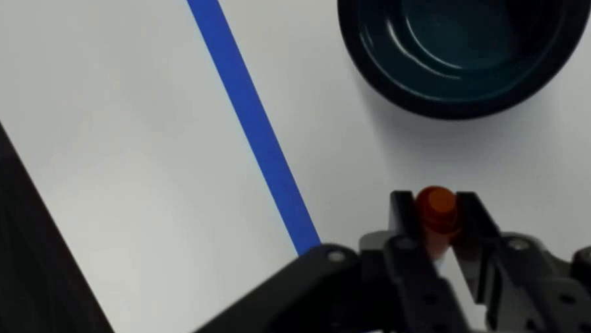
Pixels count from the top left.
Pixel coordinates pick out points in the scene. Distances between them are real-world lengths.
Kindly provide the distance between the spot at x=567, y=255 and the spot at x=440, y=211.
195mm
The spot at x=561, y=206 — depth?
285mm
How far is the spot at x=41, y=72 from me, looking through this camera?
431mm
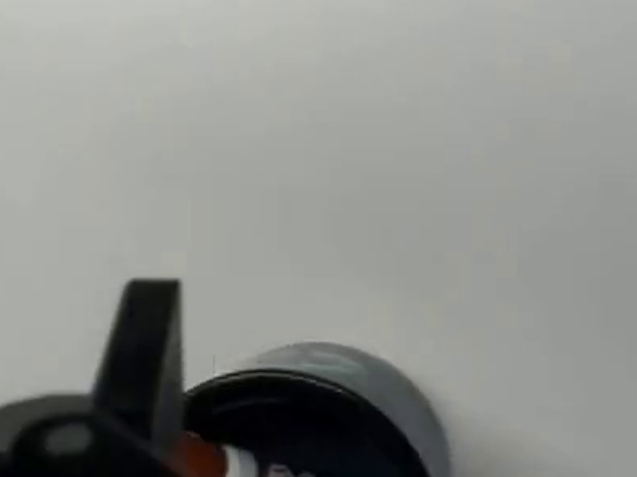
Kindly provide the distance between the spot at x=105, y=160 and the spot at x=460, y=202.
136mm
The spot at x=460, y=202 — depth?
432mm
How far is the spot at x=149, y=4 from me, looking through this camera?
445mm
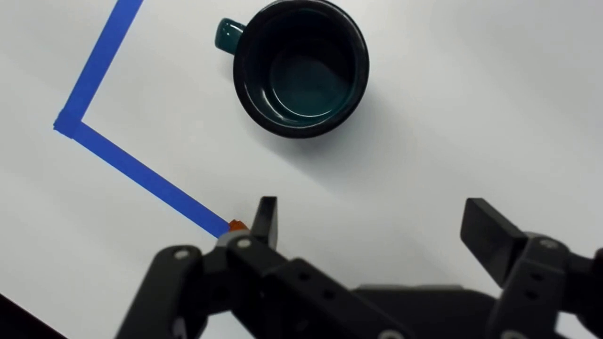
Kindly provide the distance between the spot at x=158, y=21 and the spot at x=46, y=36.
129mm
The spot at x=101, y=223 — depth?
407mm
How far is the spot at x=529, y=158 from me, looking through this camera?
335mm
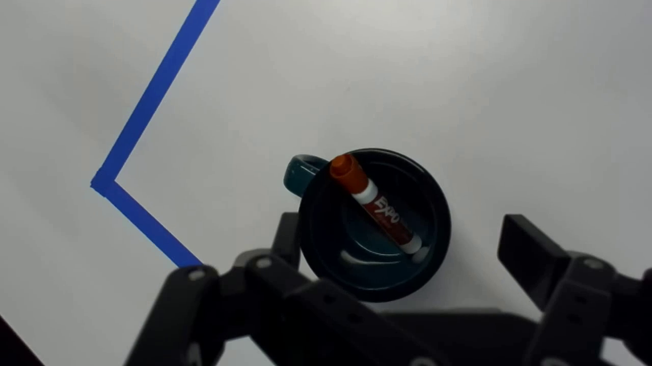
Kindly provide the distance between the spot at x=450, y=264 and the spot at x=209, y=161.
253mm
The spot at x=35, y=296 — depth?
470mm
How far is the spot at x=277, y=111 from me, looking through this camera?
360mm
